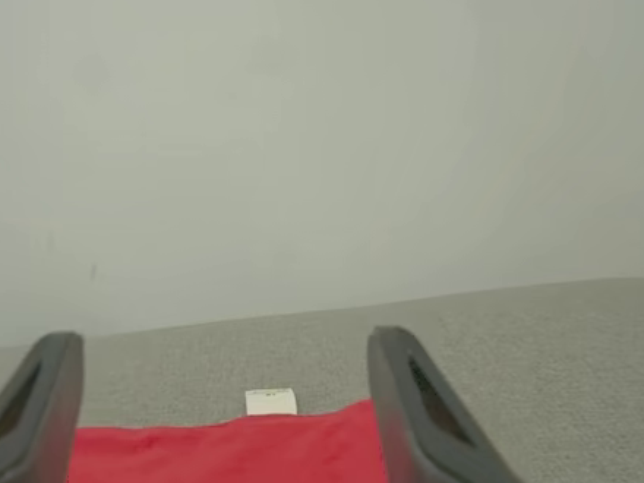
* **the surface at (480, 302) distance from the surface at (638, 214):** 25 cm.
* **the surface at (477, 337) distance from the surface at (584, 170):** 28 cm.
* **the surface at (600, 369) distance from the surface at (25, 85):** 49 cm.
* **the surface at (25, 85) distance to camera:** 60 cm.
* **range to the surface at (325, 94):** 62 cm.
* **closest between the surface at (480, 302) and the surface at (638, 214):** The surface at (480, 302).
